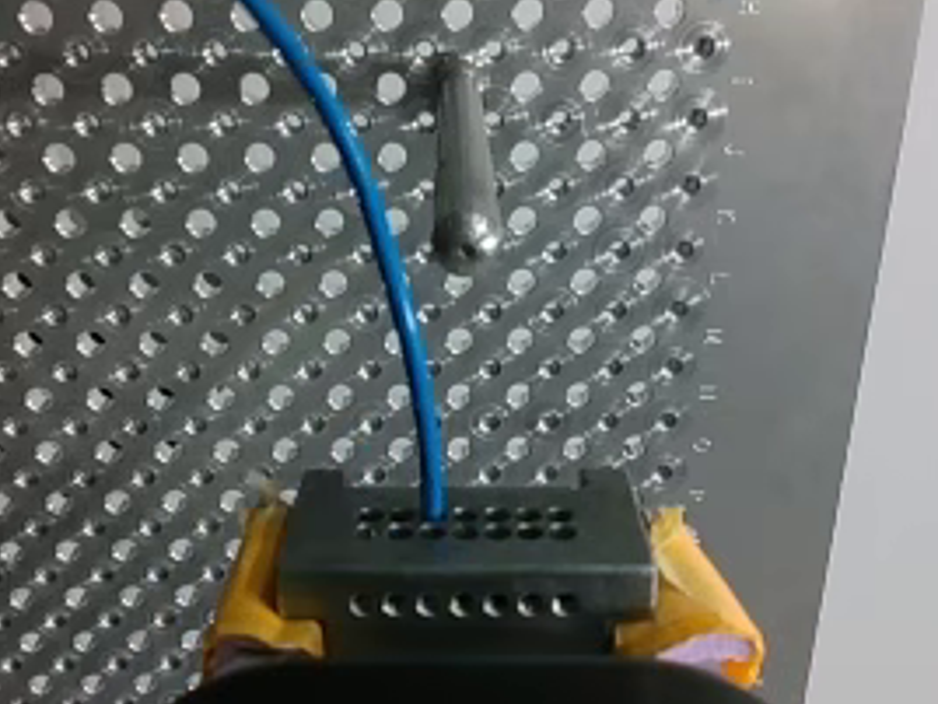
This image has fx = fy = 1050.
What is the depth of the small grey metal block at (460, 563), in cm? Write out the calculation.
Real size ≈ 4.1 cm
Edge pixels: (281, 563), (652, 563)
Size in pixels = 652 − 281 = 371 px
Depth = focal length × real size / size in pixels = 1050 × 4.1 / 371 = 11.6 cm
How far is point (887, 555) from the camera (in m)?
0.387
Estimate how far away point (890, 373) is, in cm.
35.5
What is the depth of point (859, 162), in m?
0.319
